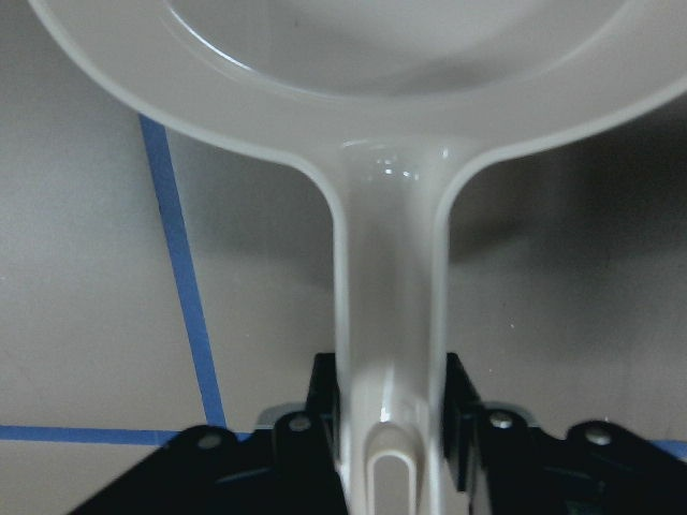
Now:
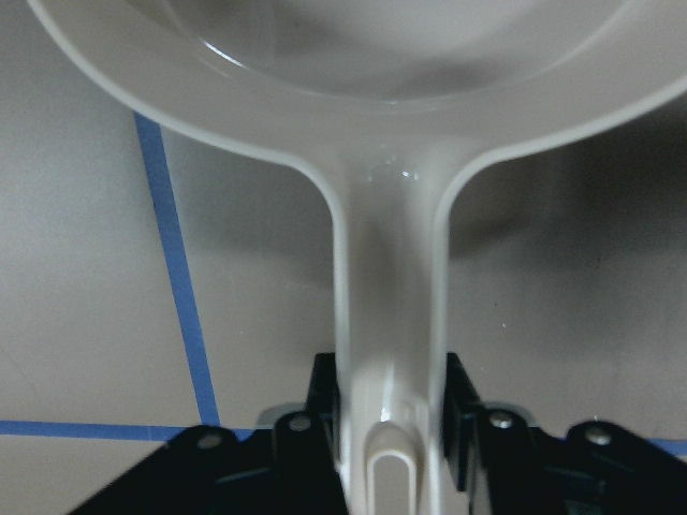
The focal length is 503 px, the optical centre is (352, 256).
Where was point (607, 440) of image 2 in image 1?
on the gripper
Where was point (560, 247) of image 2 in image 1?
[568, 247]
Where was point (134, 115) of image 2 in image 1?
[139, 117]
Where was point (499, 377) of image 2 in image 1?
[507, 379]
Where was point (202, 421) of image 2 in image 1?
[207, 424]
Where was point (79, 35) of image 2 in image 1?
[85, 37]
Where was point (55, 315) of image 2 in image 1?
[61, 319]
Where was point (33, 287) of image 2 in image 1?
[40, 290]
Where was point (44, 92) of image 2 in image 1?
[50, 96]
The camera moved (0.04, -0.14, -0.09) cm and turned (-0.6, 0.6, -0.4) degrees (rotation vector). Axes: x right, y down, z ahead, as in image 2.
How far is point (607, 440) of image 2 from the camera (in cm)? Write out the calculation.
Same point in image 1: it moves with the camera, so can't triangulate
Depth by eye ≈ 10.1 cm
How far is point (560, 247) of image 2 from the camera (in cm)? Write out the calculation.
Same point in image 1: (568, 247)
Lens distortion: small
Without the rotation = (568, 247) rotated by (0.6, -0.6, 0.4) degrees = (562, 243)
Parallax in y = 243 - 247 = -4 px, too small to triangulate
Depth by eye ≈ 19.7 cm
